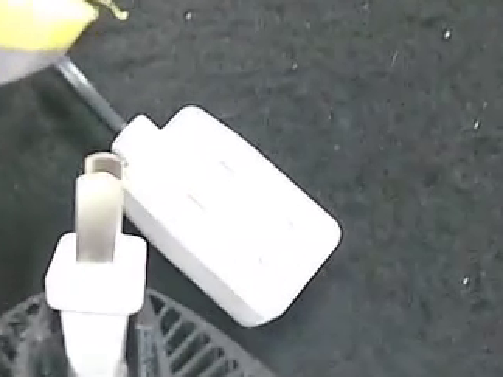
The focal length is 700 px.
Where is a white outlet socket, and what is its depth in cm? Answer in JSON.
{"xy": [227, 216], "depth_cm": 15.8}
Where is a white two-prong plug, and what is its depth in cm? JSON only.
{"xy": [100, 266], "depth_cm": 11.4}
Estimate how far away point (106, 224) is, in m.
0.111
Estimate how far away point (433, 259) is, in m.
0.183
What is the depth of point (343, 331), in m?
0.175
